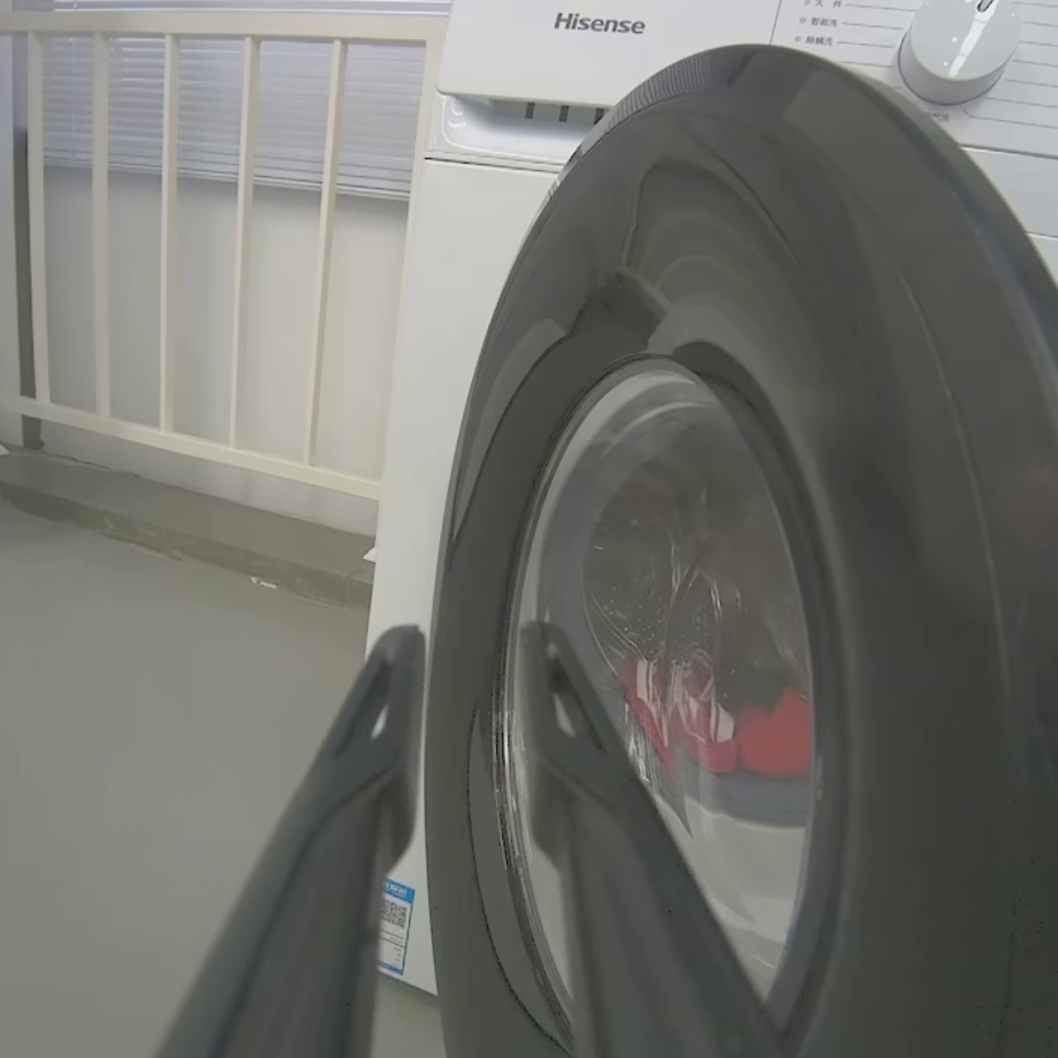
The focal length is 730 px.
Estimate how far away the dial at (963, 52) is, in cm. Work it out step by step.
True span ~ 5.6 cm
Opposite edges: (899, 52), (1013, 52)
Span in the image = 1013 - 899 = 114 px
Depth = focal length * true span / span in the image = 730 * 5.6 / 114 = 35.9 cm
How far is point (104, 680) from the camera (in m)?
1.179
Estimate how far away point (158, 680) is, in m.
1.198
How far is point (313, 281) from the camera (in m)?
1.419
